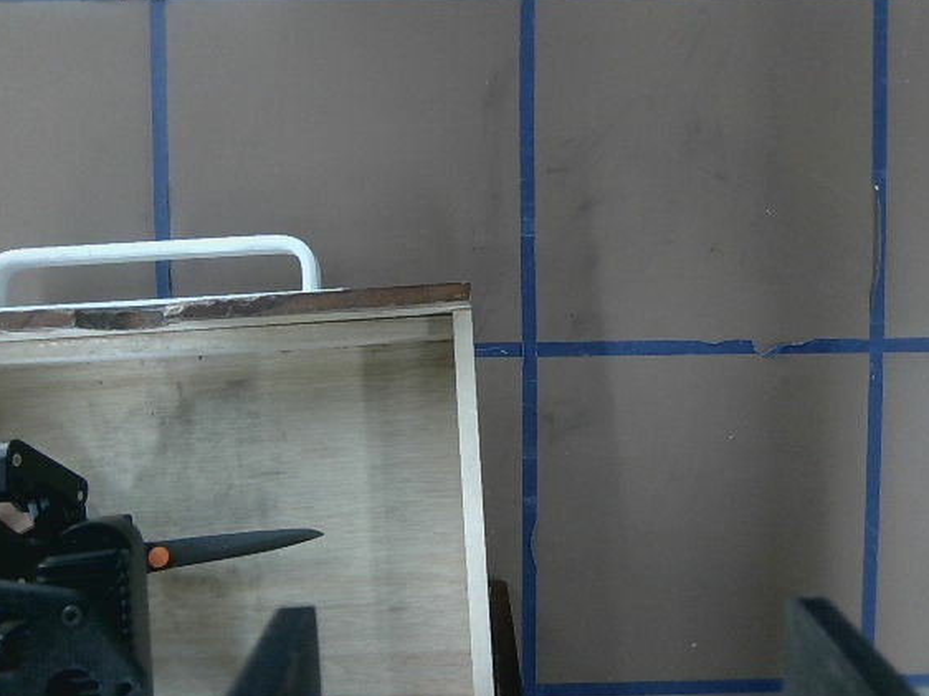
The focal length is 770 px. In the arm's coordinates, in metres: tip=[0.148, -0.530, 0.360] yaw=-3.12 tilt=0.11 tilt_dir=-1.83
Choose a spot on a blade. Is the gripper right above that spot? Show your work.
Blade: pixel (238, 544)
Spot straight below the gripper: (497, 423)
Offset right in the image ≈ -0.135 m
Offset up in the image ≈ -0.042 m
Image right, in the arm's axes = (cos(yaw), sin(yaw)) = (cos(-3.12), sin(-3.12)) = (-1.000, -0.022)
Image up, in the arm's axes = (-sin(yaw), cos(yaw)) = (0.022, -1.000)
Move = offset right · image right + offset up · image up = -0.135 · (-1.000, -0.022) + (-0.042) · (0.022, -1.000) = (0.134, 0.045) m
Goal = tip + move = (0.148, -0.530) + (0.134, 0.045) = (0.282, -0.485) m
Distance to move = √(0.134² + 0.045²) = 0.141 m
Lined up (within 0.02 m)? 0.141 ≥ 0.02, so no
